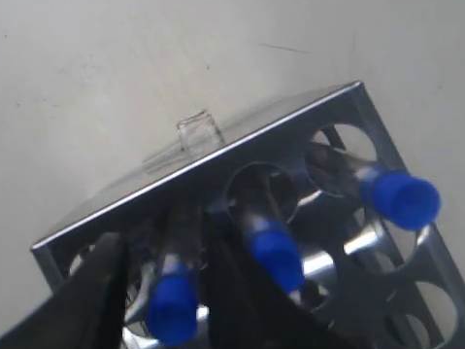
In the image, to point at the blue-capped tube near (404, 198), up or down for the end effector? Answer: Up.
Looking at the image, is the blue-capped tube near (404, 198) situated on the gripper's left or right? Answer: Right.
